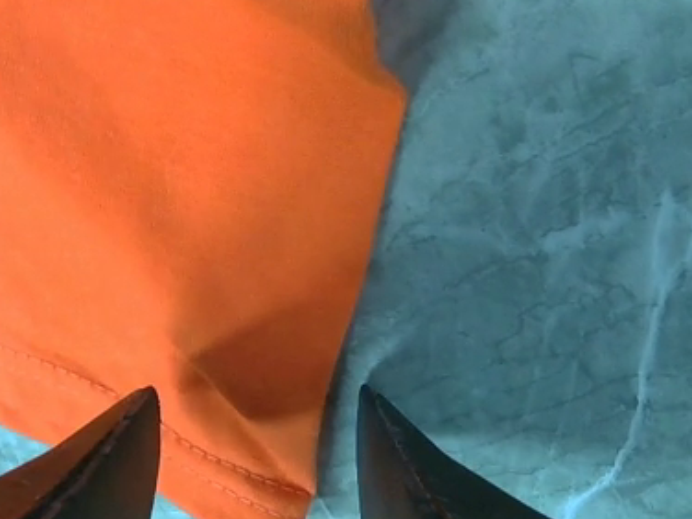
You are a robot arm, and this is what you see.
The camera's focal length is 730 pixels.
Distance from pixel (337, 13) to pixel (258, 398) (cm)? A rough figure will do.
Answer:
Roughly 8 centimetres in a straight line.
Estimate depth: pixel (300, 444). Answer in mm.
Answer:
Approximately 151 millimetres.
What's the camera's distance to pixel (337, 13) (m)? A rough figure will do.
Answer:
I'd estimate 0.11 metres.
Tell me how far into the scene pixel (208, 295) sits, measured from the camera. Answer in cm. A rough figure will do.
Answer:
Looks like 14 centimetres.
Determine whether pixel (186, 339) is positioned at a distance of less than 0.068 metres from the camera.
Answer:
nope
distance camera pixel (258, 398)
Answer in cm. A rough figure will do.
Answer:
The camera is 15 centimetres from pixel (258, 398).
